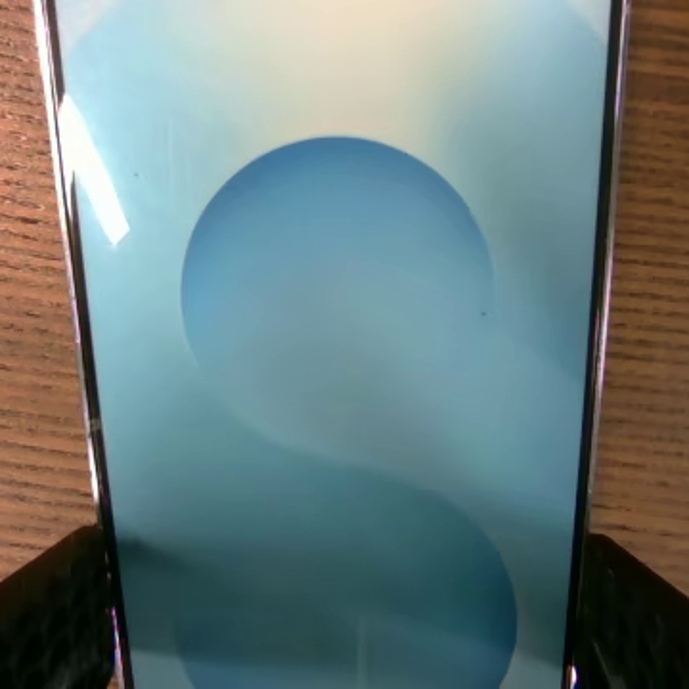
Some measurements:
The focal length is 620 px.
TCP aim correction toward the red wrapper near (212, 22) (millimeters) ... not in view
